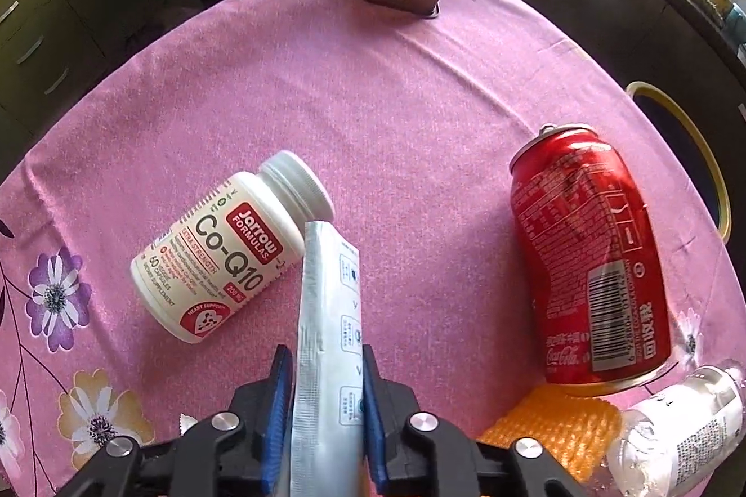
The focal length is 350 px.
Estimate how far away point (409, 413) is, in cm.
8.1
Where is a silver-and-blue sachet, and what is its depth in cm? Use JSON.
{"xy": [326, 399], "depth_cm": 8.9}
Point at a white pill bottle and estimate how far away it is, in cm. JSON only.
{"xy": [224, 255], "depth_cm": 12.2}
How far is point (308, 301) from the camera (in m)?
0.105
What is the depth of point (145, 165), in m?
0.182
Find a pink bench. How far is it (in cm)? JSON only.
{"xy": [382, 101], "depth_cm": 18.4}
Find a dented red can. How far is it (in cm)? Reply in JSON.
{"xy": [588, 258], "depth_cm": 10.4}
